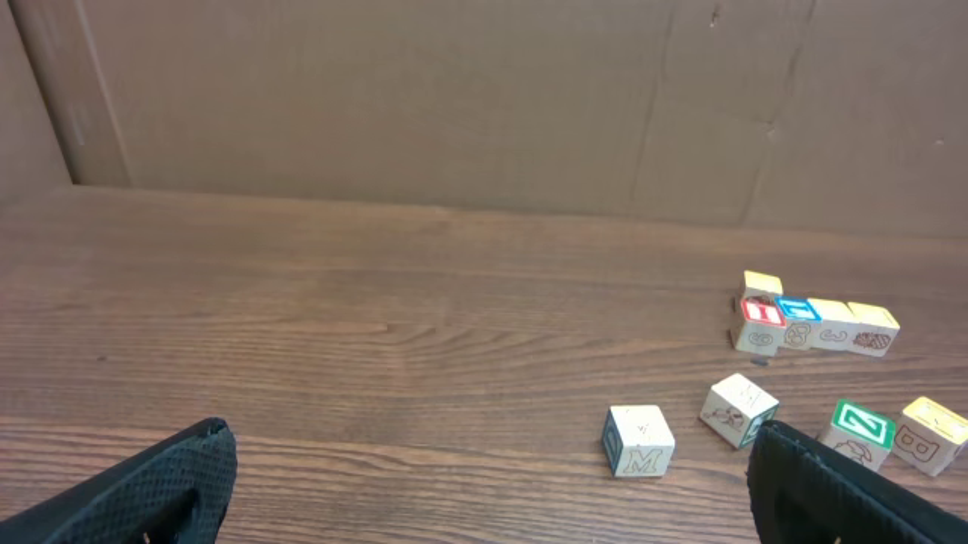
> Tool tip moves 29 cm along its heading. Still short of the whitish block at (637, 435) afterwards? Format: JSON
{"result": false}
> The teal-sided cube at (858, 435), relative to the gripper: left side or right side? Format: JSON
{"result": "right"}
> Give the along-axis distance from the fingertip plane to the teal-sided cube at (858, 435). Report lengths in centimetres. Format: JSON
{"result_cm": 14.4}
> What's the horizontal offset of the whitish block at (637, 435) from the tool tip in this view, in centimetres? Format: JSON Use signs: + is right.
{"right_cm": 8.7}
